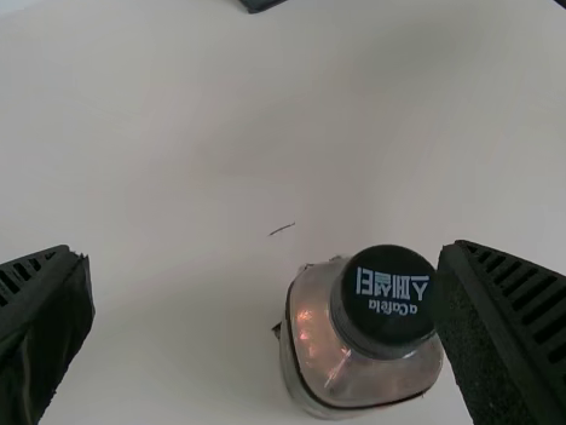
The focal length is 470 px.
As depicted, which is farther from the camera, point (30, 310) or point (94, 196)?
point (94, 196)

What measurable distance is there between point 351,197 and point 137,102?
0.639 feet

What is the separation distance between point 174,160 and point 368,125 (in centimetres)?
16.5

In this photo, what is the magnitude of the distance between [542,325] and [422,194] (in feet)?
1.003

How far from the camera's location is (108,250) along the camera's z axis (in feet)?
1.108

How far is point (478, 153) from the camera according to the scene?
400 millimetres

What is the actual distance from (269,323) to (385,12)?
331mm

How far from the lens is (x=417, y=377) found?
18.2 cm

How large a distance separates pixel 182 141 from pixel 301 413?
0.735ft

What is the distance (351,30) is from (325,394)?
0.364 m

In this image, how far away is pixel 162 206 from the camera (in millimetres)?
356

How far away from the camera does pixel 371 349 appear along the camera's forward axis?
16.7 centimetres

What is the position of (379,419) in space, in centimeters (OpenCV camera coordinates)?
(6.2, 13.3, 30.0)

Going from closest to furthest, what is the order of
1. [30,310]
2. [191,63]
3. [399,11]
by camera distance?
1. [30,310]
2. [191,63]
3. [399,11]

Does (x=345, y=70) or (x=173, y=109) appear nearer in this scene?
(x=173, y=109)

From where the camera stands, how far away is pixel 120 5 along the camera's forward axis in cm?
44.5

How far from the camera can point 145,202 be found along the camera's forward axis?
357 mm

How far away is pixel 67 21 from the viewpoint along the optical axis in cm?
43.1

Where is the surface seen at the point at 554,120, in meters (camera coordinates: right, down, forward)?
(0.249, -0.084, 0.424)

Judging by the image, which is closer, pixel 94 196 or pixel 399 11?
pixel 94 196

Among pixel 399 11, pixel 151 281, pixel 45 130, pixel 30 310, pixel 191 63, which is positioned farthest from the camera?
pixel 399 11

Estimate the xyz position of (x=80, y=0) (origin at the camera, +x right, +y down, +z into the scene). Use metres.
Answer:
(-0.189, -0.198, 0.444)

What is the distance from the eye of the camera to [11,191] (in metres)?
0.352
